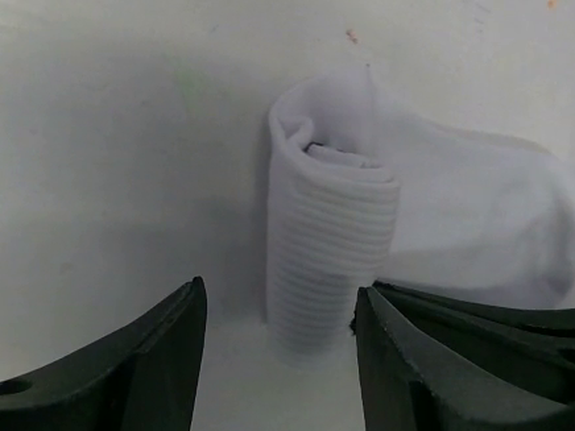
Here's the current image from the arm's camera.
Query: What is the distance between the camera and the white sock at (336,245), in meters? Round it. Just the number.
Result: 0.16
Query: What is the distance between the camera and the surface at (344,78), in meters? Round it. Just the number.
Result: 0.19
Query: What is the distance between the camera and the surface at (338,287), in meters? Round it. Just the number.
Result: 0.17
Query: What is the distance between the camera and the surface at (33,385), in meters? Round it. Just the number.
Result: 0.08
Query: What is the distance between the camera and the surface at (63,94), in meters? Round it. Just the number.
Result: 0.15
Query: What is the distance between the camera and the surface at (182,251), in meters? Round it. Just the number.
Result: 0.18
